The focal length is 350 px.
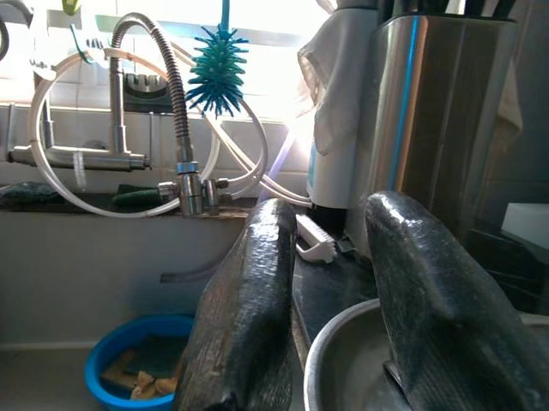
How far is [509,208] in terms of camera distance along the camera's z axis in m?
0.524

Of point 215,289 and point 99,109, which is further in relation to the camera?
point 99,109

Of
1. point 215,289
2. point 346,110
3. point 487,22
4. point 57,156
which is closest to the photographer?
point 215,289

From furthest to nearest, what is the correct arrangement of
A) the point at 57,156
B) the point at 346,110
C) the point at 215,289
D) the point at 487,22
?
the point at 57,156 > the point at 346,110 > the point at 487,22 > the point at 215,289

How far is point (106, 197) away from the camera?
0.471 m

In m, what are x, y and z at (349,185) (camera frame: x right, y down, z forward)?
(0.090, -0.013, 0.408)

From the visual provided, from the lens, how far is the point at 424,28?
0.290 metres

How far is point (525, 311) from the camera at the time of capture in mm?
282

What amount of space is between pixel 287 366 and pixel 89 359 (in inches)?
18.70

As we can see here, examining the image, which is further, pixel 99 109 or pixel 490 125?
pixel 99 109

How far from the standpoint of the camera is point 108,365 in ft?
1.463

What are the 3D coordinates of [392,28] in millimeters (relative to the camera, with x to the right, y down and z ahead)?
(107, -151, 307)

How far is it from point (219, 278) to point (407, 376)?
0.043 meters

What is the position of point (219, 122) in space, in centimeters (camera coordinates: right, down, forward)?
(-8.3, -11.1, 51.6)

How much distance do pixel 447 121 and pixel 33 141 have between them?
0.480 metres

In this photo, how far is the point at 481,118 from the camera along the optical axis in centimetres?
30.8

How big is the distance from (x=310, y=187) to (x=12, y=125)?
1.411 feet

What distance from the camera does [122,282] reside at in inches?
19.30

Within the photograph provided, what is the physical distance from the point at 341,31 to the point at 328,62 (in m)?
0.034

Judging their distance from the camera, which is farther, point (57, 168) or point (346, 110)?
point (57, 168)

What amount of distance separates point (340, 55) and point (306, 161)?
184mm

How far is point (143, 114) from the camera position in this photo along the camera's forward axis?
48.8cm

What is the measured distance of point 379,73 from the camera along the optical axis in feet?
1.111
